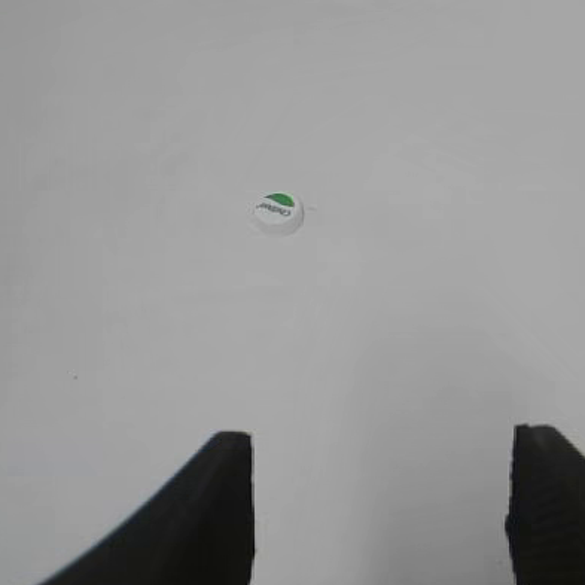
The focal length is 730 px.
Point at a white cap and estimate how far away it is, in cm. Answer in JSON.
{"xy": [277, 212], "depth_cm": 47.5}
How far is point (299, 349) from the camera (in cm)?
41.6
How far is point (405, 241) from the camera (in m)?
0.467
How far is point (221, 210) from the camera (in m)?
0.481
